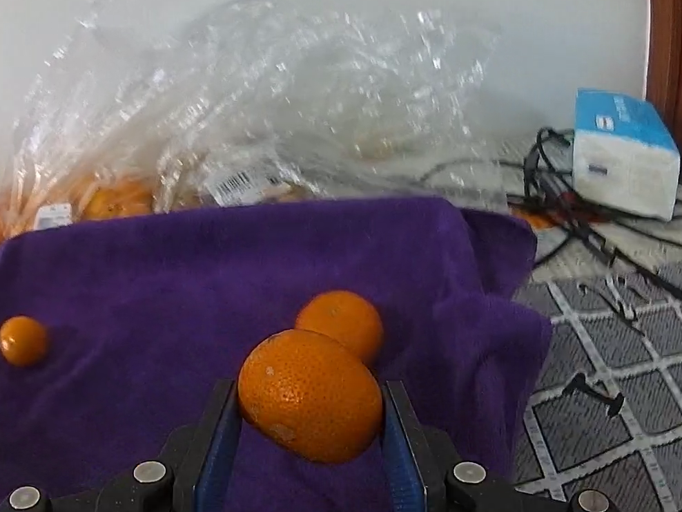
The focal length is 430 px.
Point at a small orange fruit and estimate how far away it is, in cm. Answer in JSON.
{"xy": [341, 316], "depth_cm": 18.0}
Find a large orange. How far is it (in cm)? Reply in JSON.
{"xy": [306, 394], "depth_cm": 9.8}
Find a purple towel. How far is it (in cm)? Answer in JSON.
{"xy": [157, 307], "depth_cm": 24.6}
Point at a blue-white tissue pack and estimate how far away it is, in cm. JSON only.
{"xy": [625, 150], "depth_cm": 23.1}
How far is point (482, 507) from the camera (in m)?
0.06
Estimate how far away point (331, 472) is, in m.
0.15
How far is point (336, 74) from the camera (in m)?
0.29
